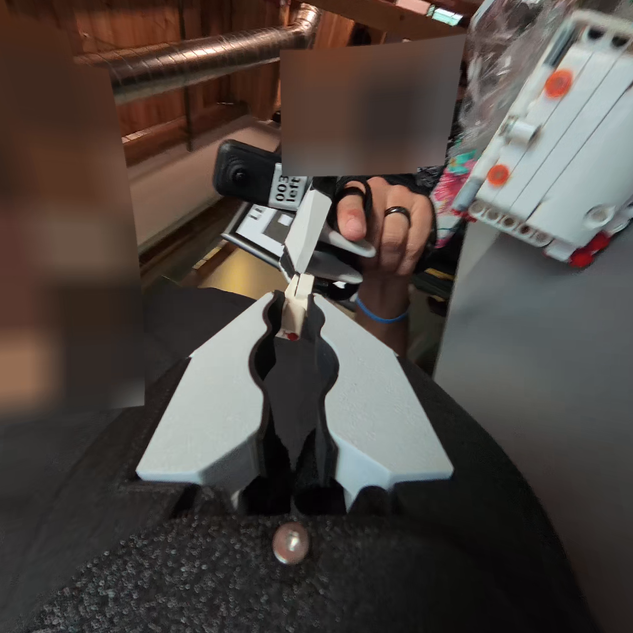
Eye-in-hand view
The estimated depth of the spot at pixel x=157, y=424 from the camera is 7.0 cm.
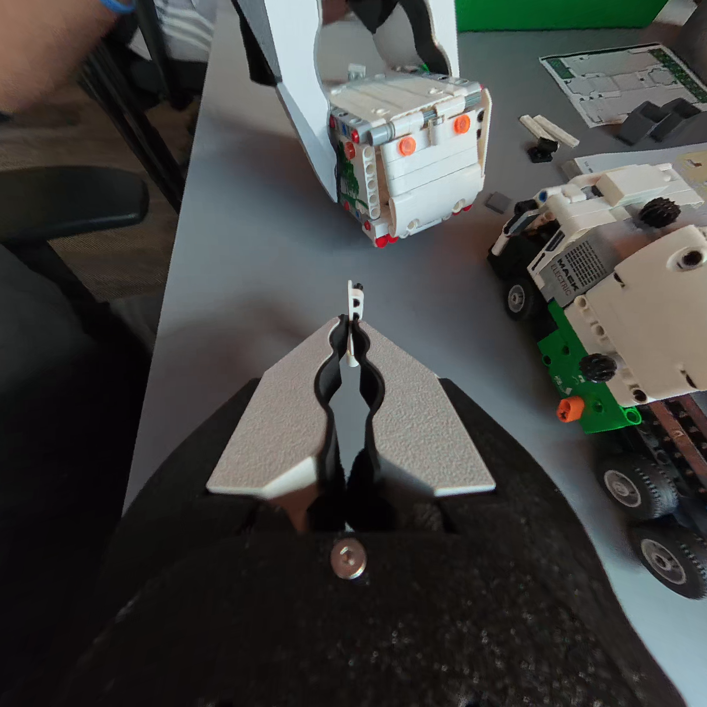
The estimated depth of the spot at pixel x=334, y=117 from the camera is 16.4 cm.
